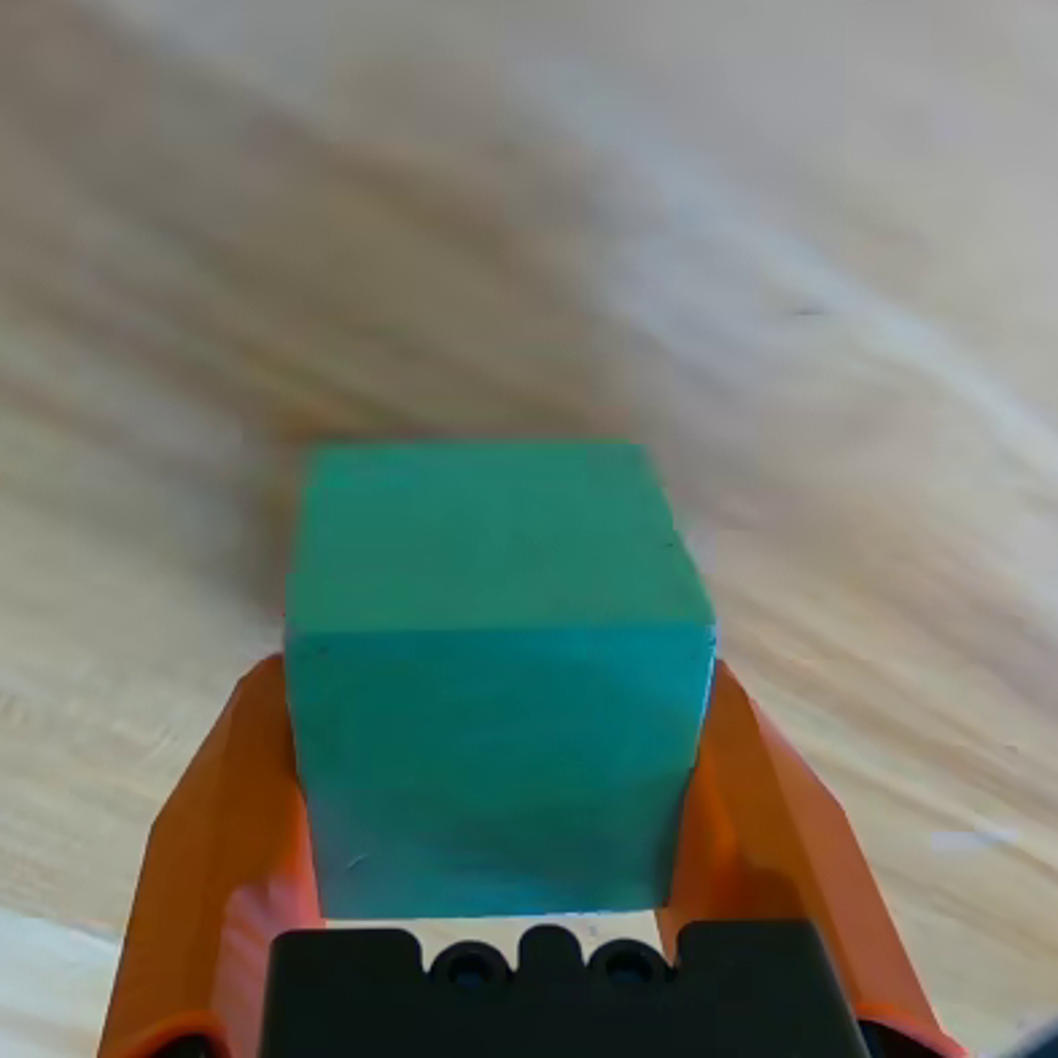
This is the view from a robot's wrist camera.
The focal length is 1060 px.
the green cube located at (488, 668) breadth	0.04 m
